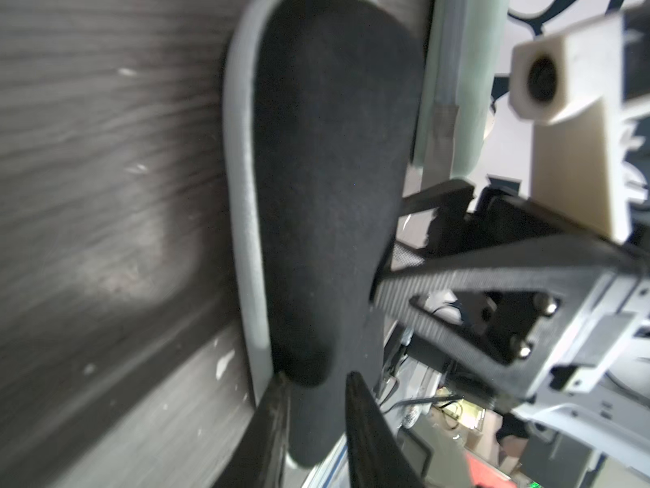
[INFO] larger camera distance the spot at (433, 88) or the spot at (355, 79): the spot at (433, 88)
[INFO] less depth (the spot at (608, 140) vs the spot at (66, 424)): the spot at (66, 424)
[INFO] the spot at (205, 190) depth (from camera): 74 millimetres
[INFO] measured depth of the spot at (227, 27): 63 millimetres
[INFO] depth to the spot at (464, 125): 199 millimetres
